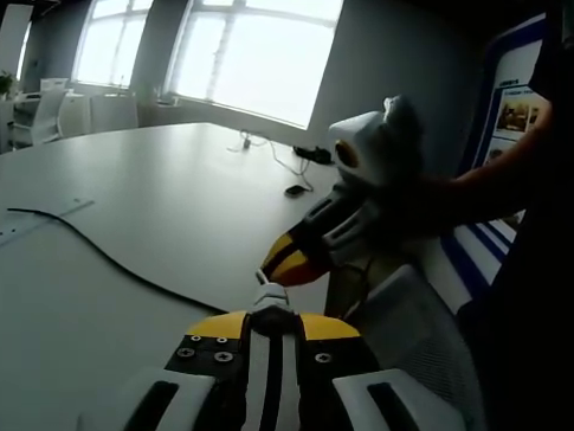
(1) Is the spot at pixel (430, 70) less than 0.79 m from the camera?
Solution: No
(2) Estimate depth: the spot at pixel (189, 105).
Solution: Approximately 2.50 m
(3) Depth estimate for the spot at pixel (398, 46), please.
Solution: Approximately 1.79 m
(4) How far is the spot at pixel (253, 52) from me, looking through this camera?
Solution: Approximately 2.21 m
